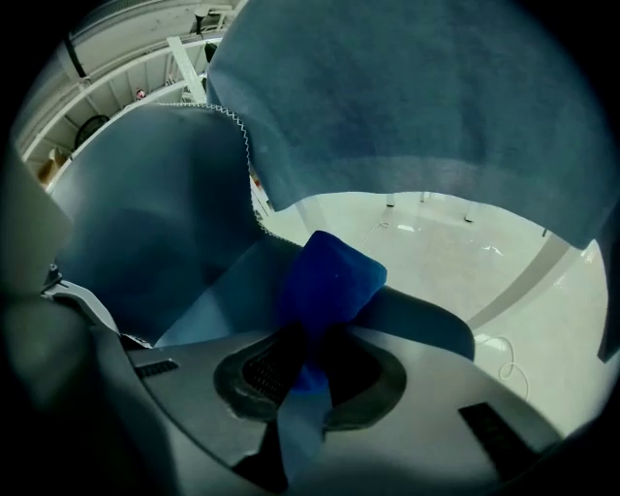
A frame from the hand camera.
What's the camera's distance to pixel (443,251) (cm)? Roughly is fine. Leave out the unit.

57

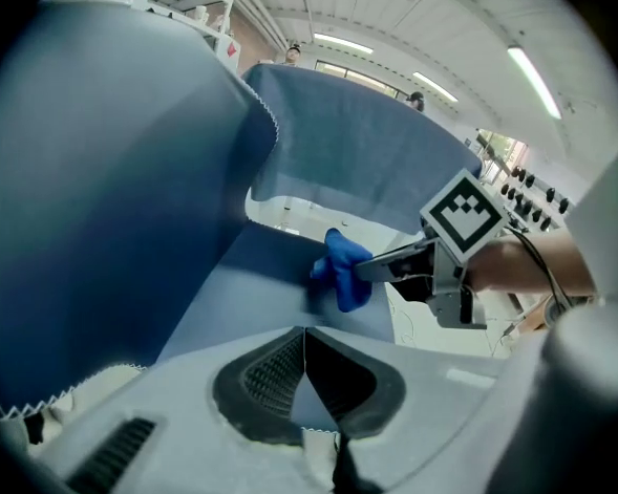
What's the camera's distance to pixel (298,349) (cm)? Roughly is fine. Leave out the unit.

9

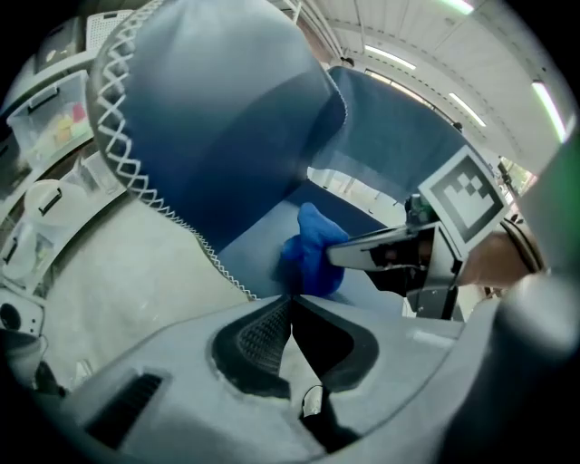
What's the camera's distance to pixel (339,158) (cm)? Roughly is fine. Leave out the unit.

43

